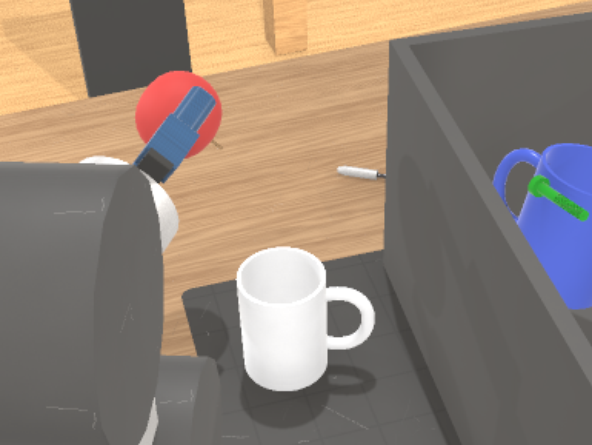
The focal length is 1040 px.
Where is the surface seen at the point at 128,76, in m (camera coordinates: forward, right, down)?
(2.462, -0.391, -0.340)

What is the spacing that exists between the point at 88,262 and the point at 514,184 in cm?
59.0

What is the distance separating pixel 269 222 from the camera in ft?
3.165

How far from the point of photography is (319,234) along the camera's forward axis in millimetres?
948

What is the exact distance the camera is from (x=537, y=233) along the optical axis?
75.7 cm

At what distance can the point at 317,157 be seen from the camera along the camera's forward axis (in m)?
1.041

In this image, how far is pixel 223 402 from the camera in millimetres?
794

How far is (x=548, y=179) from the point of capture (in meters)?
0.737

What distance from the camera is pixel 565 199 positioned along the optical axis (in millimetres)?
712

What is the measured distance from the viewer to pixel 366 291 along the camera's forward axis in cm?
88.6

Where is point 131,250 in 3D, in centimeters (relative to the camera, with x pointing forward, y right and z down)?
(38.6, -6.1, 1.0)

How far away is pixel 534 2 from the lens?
2846 millimetres

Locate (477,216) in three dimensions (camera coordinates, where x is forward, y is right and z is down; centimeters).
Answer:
(63.8, 11.2, -0.4)
